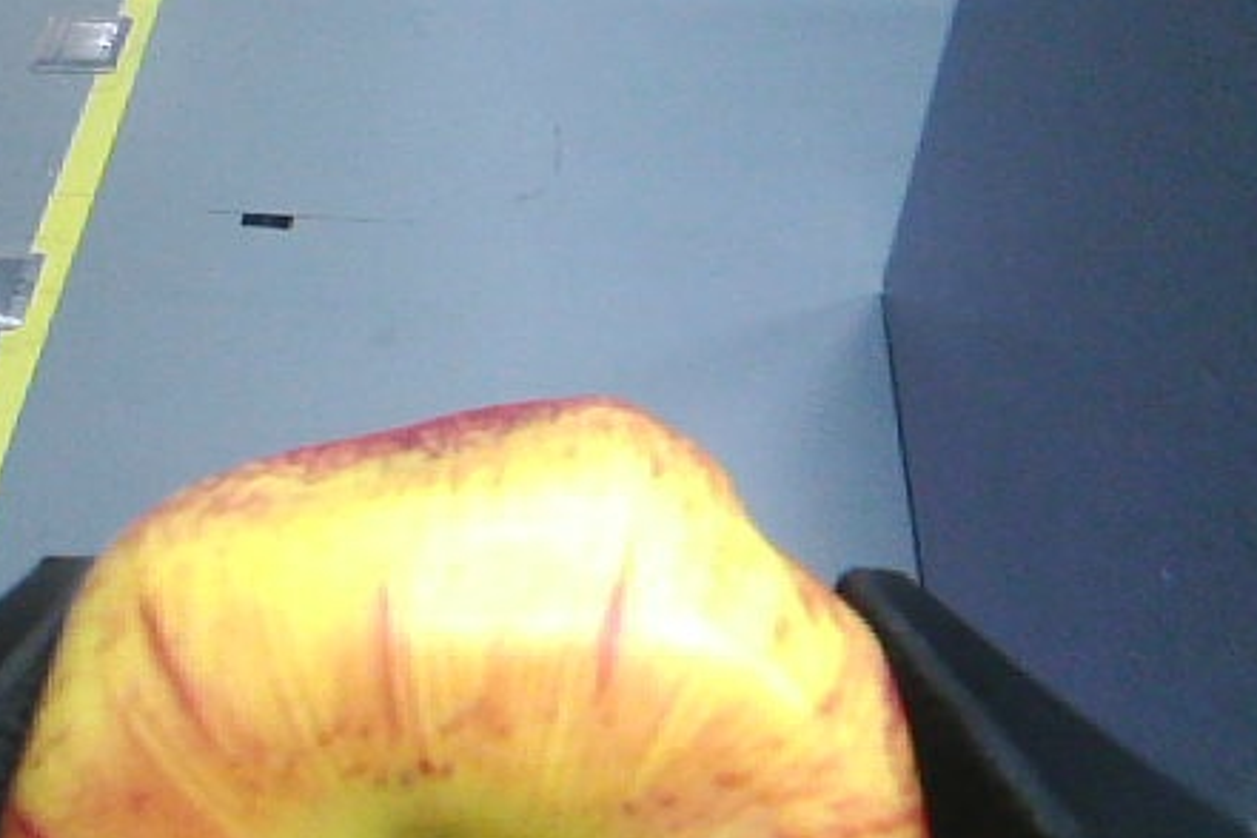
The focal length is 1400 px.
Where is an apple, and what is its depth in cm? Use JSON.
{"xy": [454, 728], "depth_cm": 9.2}
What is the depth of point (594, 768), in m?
0.093
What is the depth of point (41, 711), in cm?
9.9
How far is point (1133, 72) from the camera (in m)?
0.837
